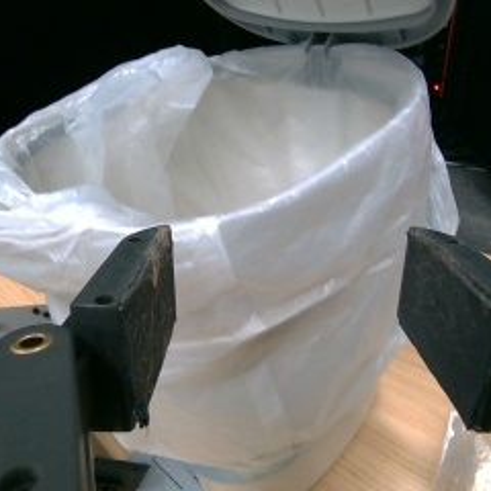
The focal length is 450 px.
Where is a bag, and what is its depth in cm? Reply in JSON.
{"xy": [260, 148], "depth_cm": 33.2}
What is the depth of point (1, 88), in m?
0.83
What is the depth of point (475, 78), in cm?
162.6
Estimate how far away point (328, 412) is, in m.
0.21
